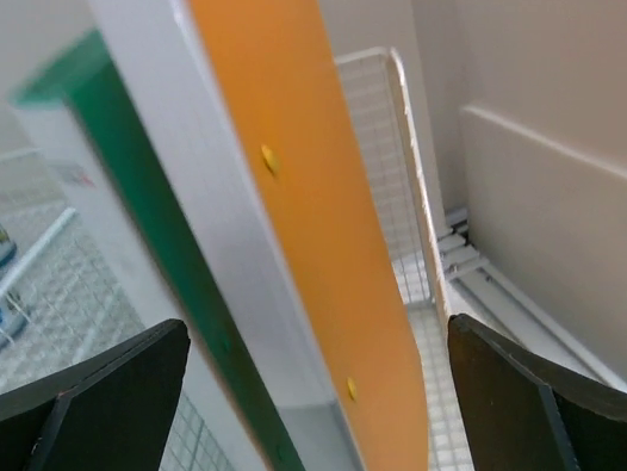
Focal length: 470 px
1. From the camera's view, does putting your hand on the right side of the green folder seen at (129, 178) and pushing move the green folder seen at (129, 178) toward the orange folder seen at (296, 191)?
no
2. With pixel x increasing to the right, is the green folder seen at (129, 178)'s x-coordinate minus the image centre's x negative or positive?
negative
